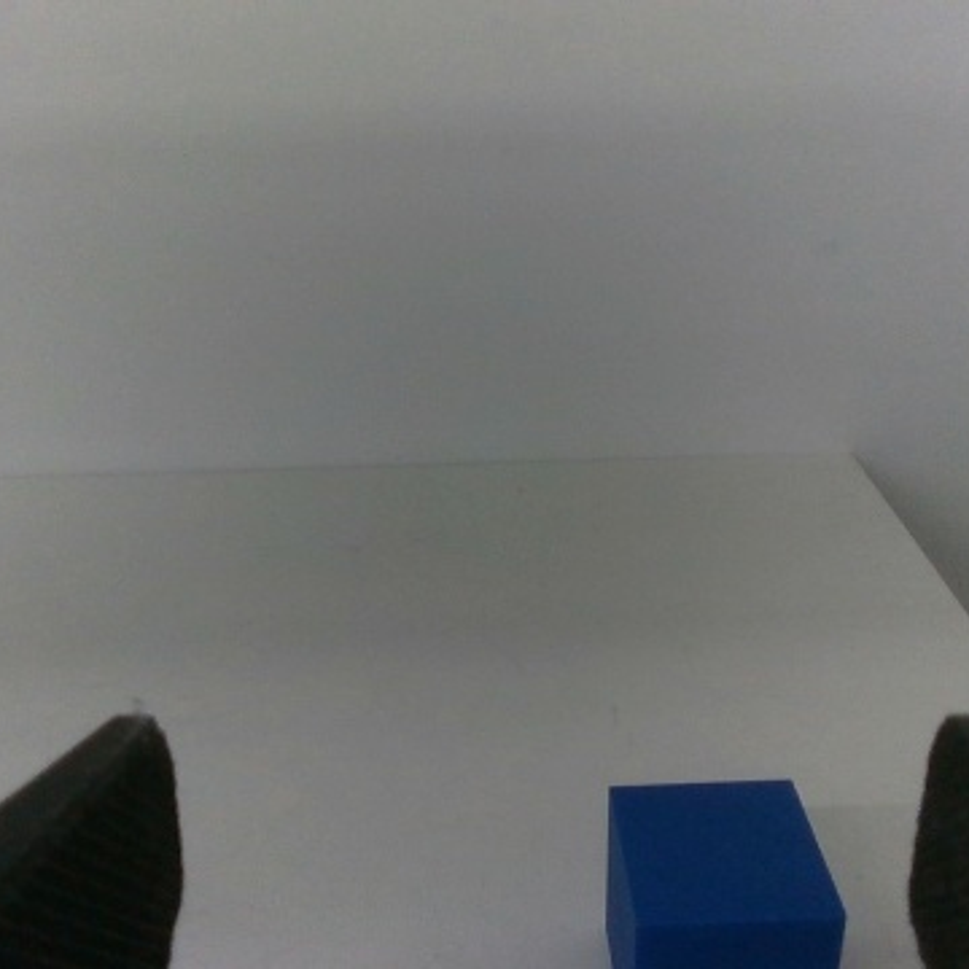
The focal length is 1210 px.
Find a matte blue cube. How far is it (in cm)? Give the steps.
Position in the image: (720, 903)
Edges: (609, 874), (827, 874)
Apparent span = 827 - 609 = 218 px
Actual span ≈ 5.5 cm
Distance = focal length * actual span / apparent span = 1210 * 5.5 / 218 = 30.5 cm
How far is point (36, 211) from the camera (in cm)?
59.4
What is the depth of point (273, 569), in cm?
56.1
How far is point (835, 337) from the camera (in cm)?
63.2
